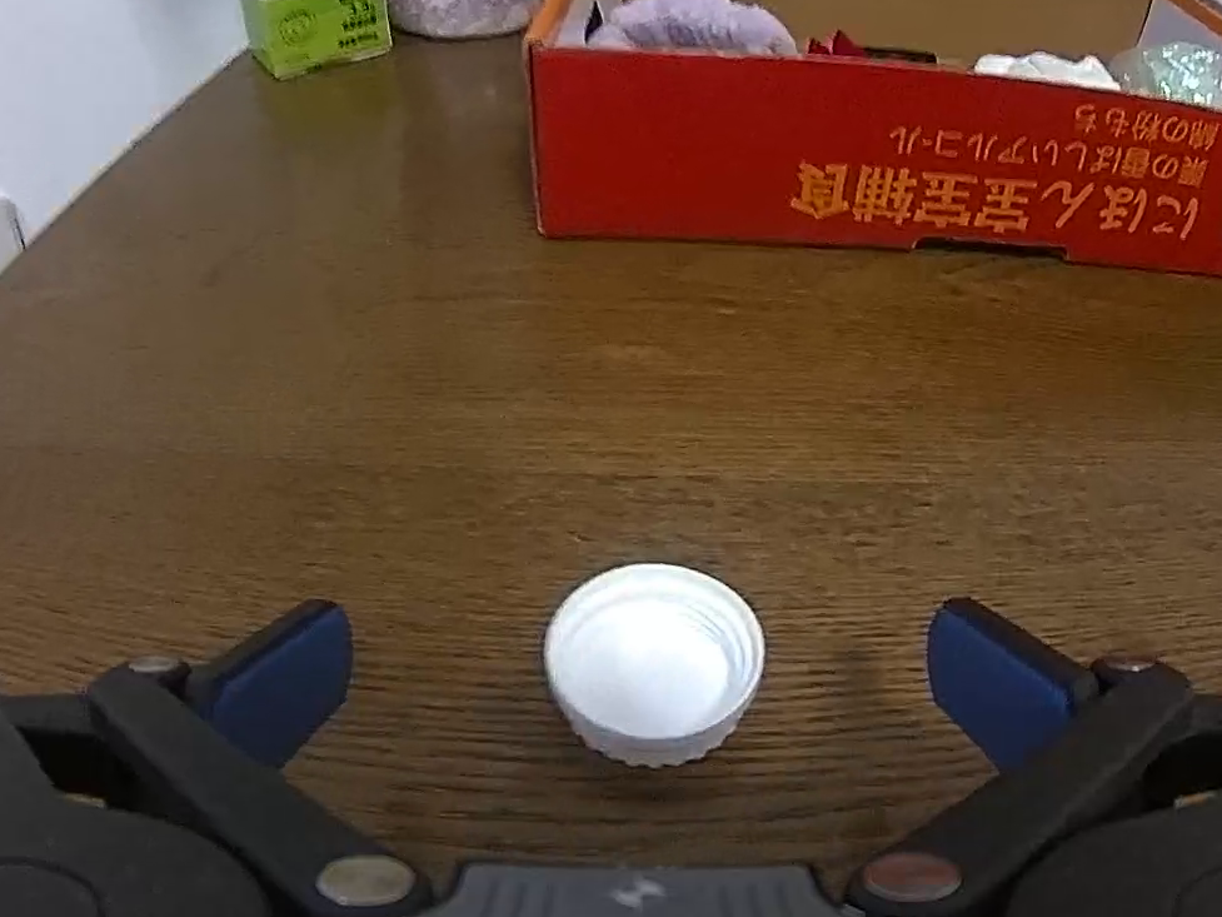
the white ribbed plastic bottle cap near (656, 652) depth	0.167 m
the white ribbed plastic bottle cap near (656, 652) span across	0.040 m
